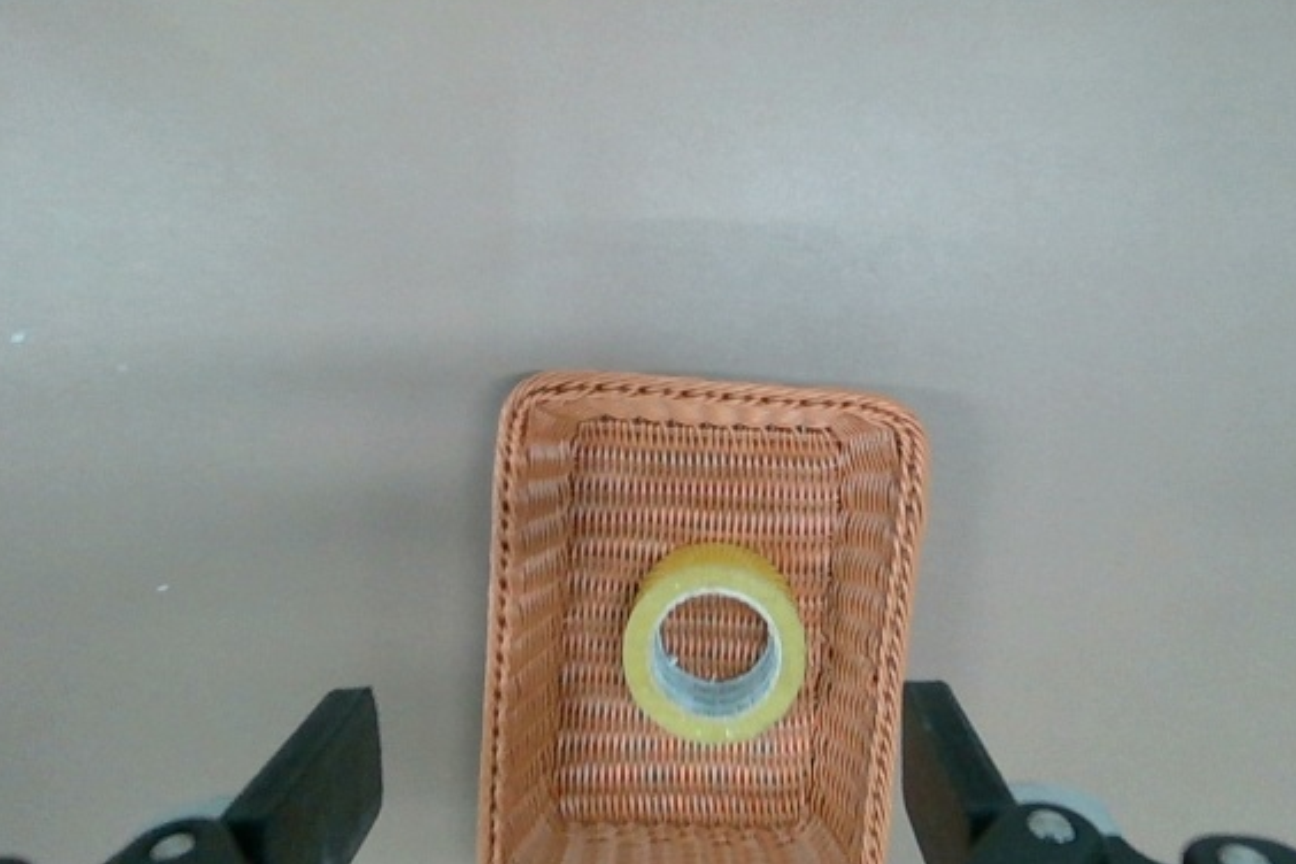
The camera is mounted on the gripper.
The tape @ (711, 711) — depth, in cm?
I'd say 54.5 cm.
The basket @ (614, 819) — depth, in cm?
I'd say 59.2 cm.
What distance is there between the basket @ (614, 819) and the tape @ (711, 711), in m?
That's roughly 0.120 m.
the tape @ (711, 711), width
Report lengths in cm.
It measures about 10.9 cm.
